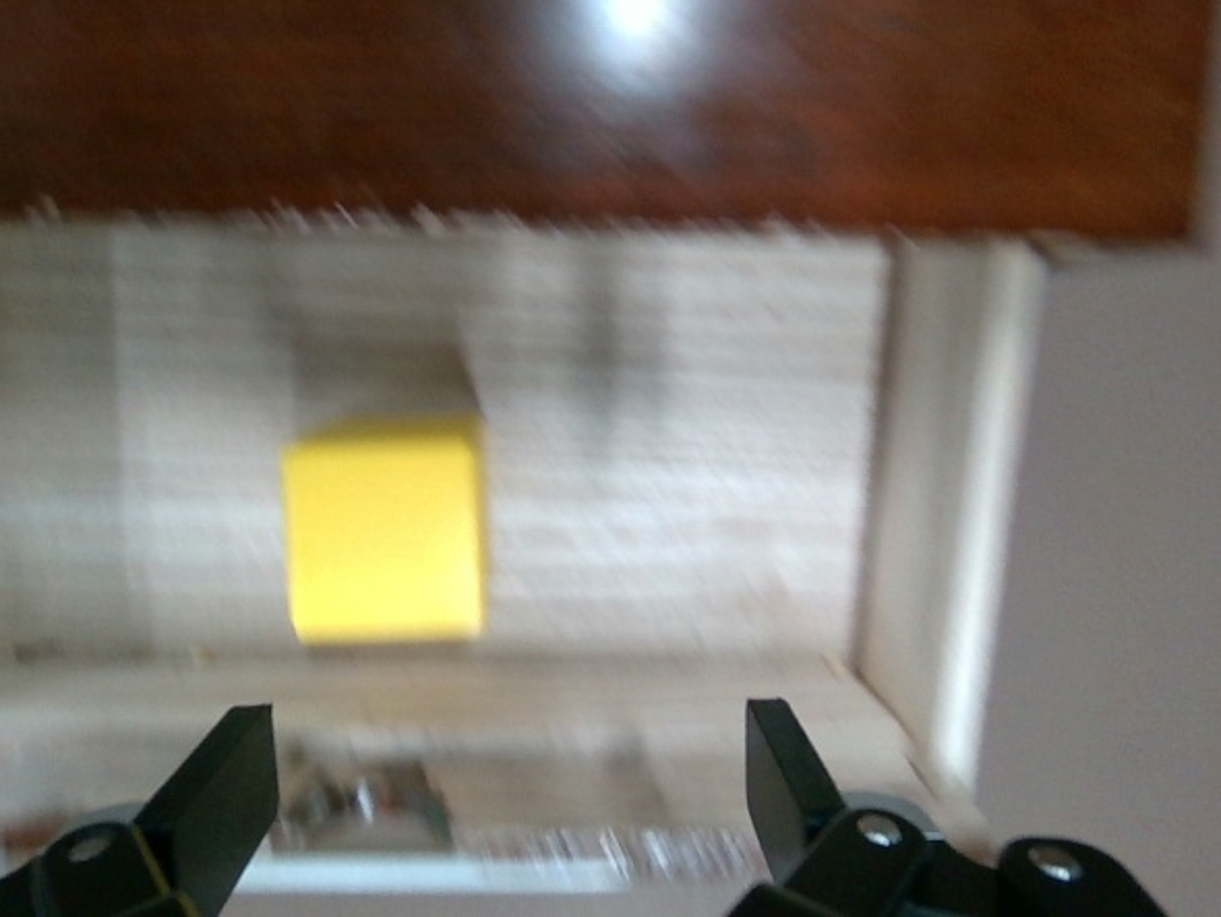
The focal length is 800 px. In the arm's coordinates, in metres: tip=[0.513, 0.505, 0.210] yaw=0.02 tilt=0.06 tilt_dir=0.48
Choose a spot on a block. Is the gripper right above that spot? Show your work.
Block: pixel (388, 528)
Spot straight below the gripper: (512, 585)
Gap right in the picture ~ -0.028 m
Gap up in the picture ~ 0.032 m
Picture right, in the arm's axes = (cos(yaw), sin(yaw)) = (cos(0.02), sin(0.02)) = (1.000, 0.020)
Picture up, in the arm's axes = (-sin(yaw), cos(yaw)) = (-0.020, 1.000)
Move = gap right * picture right + gap up * picture up = -0.028 * (1.000, 0.020) + 0.032 * (-0.020, 1.000) = (-0.029, 0.031) m
Goal = tip + move = (0.513, 0.505) + (-0.029, 0.031) = (0.484, 0.536) m
Distance to move = sqrt((-0.029)**2 + 0.031**2) = 0.042 m
Lined up (within 0.02 m)? 0.042 >= 0.02, so no
